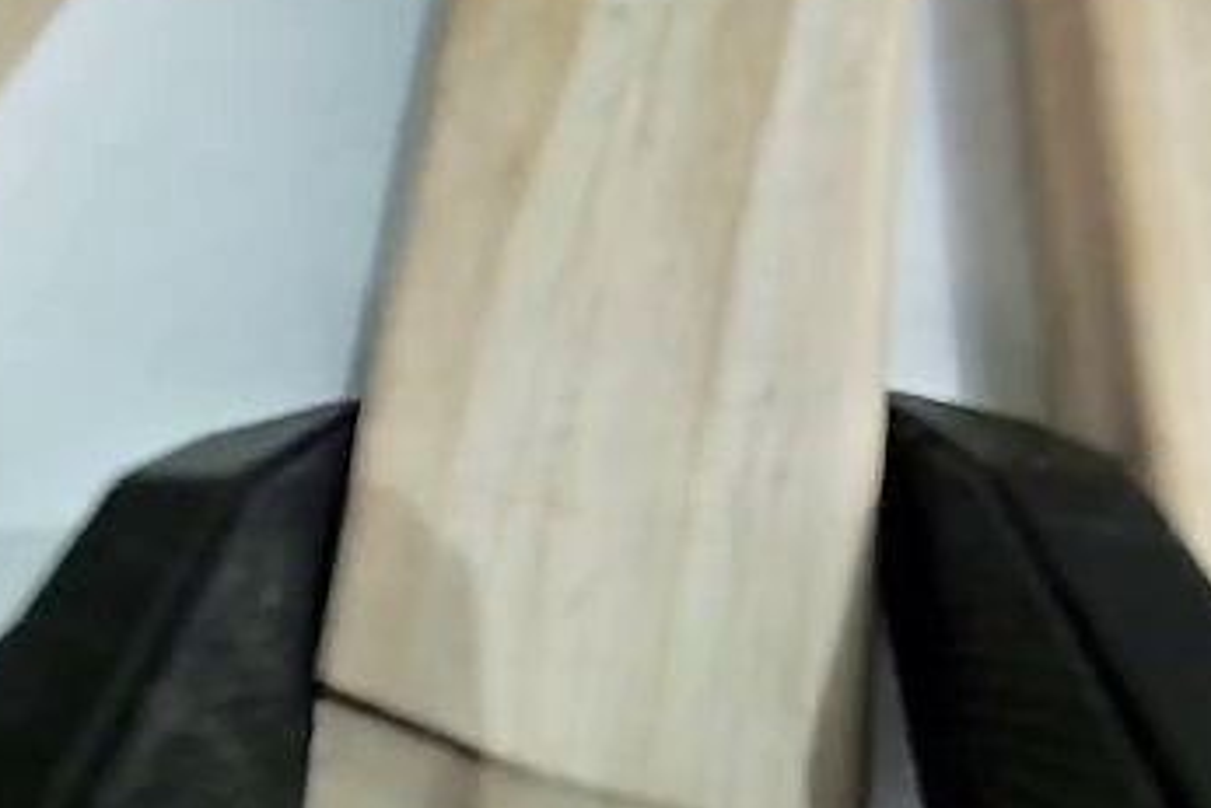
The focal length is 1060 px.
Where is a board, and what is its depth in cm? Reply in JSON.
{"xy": [600, 599], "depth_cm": 8.2}
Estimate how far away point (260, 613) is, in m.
0.073
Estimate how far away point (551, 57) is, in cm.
9.7
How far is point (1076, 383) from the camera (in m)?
0.096
